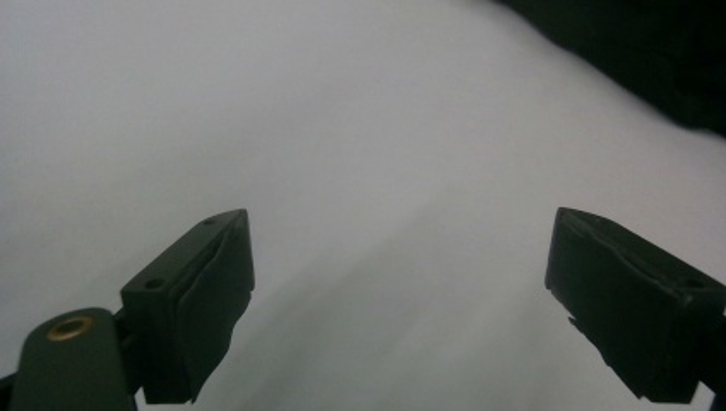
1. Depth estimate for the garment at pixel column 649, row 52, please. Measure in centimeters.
20.4 cm.
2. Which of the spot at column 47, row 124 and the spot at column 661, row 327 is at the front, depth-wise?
The spot at column 661, row 327.
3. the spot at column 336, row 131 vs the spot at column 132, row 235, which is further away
The spot at column 336, row 131.
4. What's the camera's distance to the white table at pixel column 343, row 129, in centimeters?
17.0 cm.
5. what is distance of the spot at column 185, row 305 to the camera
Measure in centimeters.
6.6 cm.
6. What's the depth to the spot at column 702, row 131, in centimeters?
20.2 cm.
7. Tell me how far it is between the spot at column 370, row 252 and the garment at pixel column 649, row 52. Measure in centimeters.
19.7 cm.
